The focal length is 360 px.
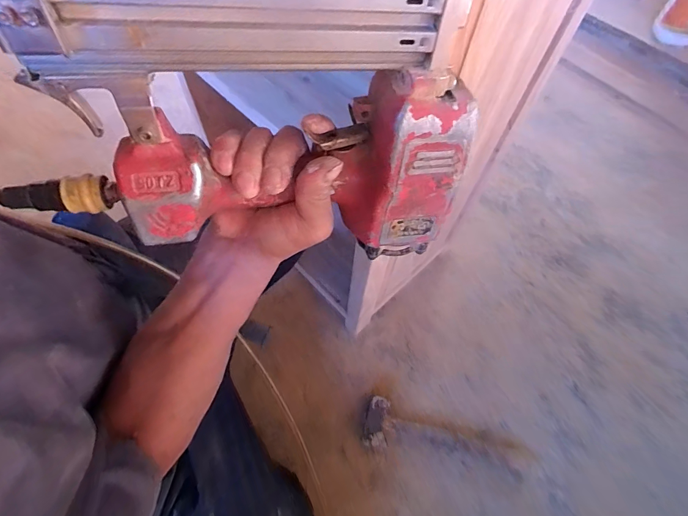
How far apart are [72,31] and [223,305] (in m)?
0.20

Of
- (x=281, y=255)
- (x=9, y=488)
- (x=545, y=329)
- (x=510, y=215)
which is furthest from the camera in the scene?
(x=510, y=215)

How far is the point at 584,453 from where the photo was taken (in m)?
0.70

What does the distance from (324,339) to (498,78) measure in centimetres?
66.4

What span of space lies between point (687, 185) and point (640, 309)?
0.52 meters

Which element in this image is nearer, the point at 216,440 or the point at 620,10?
the point at 216,440

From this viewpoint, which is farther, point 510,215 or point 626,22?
point 626,22

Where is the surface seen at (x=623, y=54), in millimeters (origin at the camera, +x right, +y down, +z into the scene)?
(1075, -785, 1376)

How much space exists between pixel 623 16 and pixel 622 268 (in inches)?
52.99

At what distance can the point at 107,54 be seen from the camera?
188 mm

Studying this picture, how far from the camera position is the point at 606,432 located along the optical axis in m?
0.72

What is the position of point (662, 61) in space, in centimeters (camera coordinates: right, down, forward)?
(118.5, -72.9, 132.9)

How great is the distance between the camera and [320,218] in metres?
0.27

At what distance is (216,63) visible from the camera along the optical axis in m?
0.20

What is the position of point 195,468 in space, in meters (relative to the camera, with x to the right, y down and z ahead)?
(-0.195, 0.276, 0.479)

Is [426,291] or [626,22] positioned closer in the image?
[426,291]

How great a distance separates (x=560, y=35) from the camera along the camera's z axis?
1.497 ft

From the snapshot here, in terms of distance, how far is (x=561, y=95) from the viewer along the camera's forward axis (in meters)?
1.27

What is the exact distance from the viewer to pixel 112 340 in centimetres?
33.1

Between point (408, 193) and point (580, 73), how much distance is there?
1494 mm

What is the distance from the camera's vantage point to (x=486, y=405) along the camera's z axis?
28.80 inches

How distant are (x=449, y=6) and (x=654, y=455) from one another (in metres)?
0.90

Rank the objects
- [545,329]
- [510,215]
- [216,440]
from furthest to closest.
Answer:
1. [510,215]
2. [545,329]
3. [216,440]
